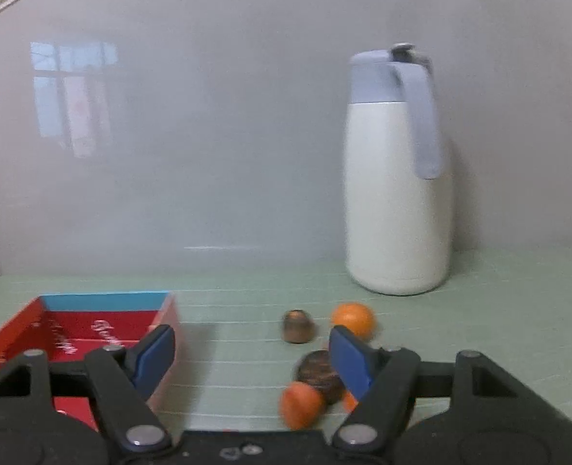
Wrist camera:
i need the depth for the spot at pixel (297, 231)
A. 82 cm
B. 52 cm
B. 52 cm
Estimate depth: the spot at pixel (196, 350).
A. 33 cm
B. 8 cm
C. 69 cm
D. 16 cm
A. 33 cm
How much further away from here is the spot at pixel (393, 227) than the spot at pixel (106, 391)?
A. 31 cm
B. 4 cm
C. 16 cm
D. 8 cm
A. 31 cm
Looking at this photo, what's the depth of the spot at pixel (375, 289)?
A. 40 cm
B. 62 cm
A. 40 cm
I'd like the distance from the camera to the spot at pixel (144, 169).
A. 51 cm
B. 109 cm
A. 51 cm
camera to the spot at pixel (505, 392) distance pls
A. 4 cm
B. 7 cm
B. 7 cm
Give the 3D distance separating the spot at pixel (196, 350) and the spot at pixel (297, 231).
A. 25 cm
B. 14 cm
A. 25 cm
